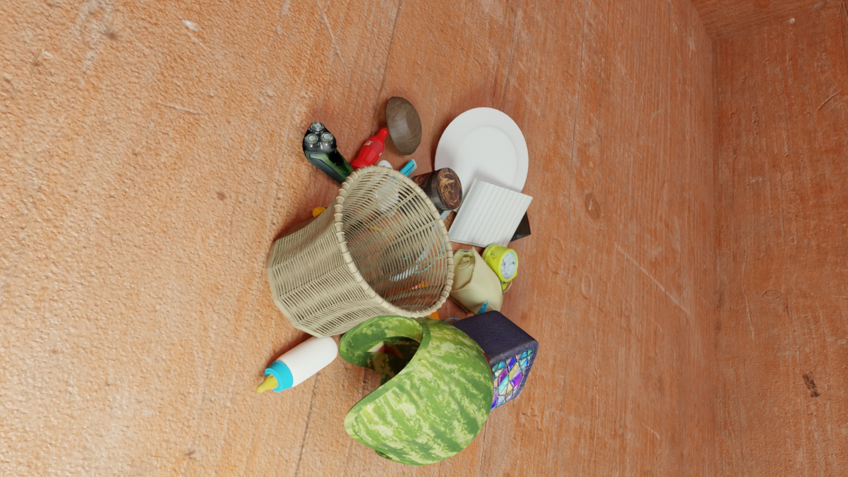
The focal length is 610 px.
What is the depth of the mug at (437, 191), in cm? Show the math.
Opposite edges: (427, 172), (457, 208)
True span ≈ 9.1 cm
Span in the image = √((457 − 427)² + (208 − 172)²) = 47 px
Distance from the camera = focal length × true span ÷ span in the image = 610 × 9.1 ÷ 47 = 118.1 cm
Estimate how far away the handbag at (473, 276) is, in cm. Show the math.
Opposite edges: (474, 249), (474, 314)
True span ≈ 13.7 cm
Span in the image = 314 − 249 = 65 px
Distance from the camera = focal length × true span ÷ span in the image = 610 × 13.7 ÷ 65 = 128.6 cm
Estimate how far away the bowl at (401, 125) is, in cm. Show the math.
Opposite edges: (396, 96), (410, 154)
True span ≈ 11.6 cm
Span in the image = √((410 − 396)² + (154 − 96)²) = 60 px
Distance from the camera = focal length × true span ÷ span in the image = 610 × 11.6 ÷ 60 = 117.9 cm
